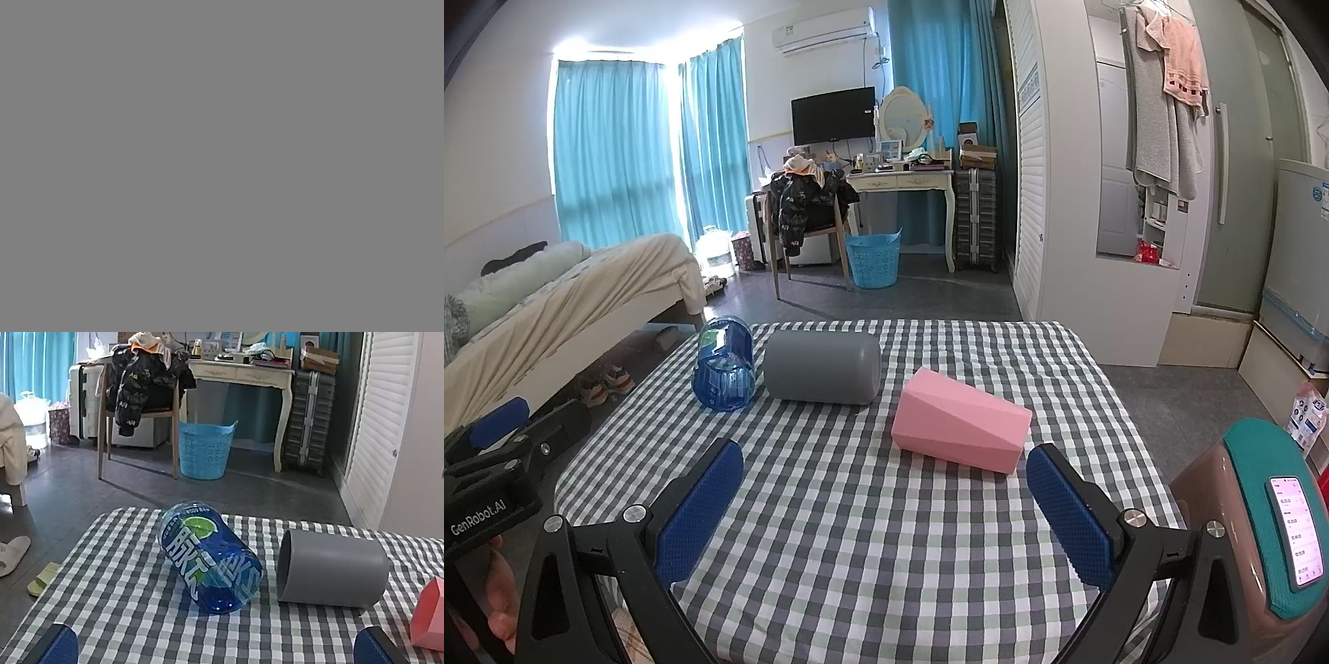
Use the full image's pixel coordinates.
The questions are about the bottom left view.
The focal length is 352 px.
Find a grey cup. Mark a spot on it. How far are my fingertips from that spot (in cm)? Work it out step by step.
Where the fingertips would meet: pixel (214, 622), depth ≈ 13.1 cm
Grey cup: pixel (333, 568), depth ≈ 31.6 cm
Forward = object depth - fingertip depth = 31.6 - 13.1 = 18.5 cm
Right of the fingertips ≈ 11.2 cm
Down from the fingertips ≈ 0.0 cm
Total distance = √(forward² + right² + down²) = √(18.5² + 11.2² + 0.0²) = 21.6 cm
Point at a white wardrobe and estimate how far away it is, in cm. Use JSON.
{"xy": [394, 369], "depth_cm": 123.8}
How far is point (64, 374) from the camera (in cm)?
287.7
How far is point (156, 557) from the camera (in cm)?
39.0
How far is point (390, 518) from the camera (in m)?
1.233
